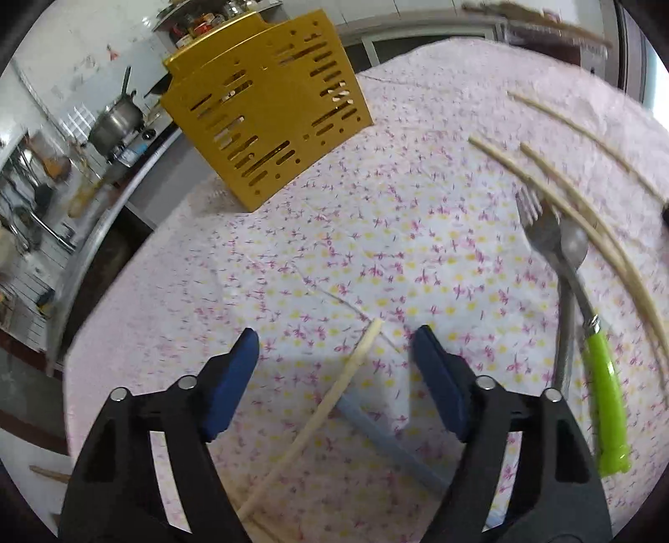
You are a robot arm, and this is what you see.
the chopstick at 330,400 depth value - 4.5 in
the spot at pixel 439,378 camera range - 3.2 in
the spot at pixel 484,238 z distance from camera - 5.0 in
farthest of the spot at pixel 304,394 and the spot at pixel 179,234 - the spot at pixel 179,234
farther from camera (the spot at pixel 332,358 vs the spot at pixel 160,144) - the spot at pixel 160,144
